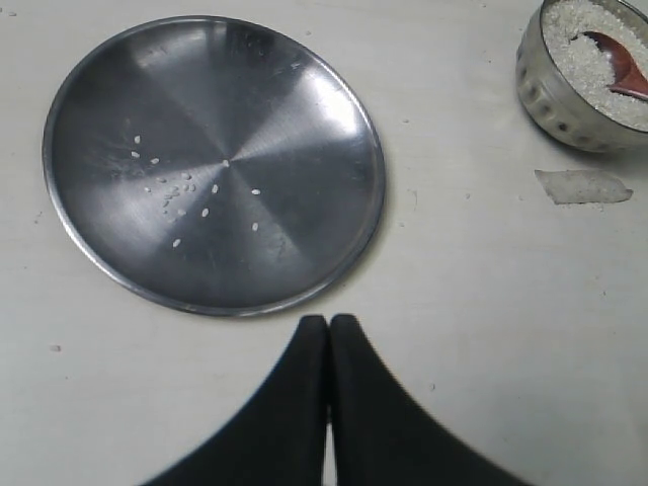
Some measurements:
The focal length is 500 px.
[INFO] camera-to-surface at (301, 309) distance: 29 cm.
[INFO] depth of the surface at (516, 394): 31 cm.
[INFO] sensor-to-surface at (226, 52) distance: 33 cm.
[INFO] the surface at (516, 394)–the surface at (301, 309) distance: 14 cm.
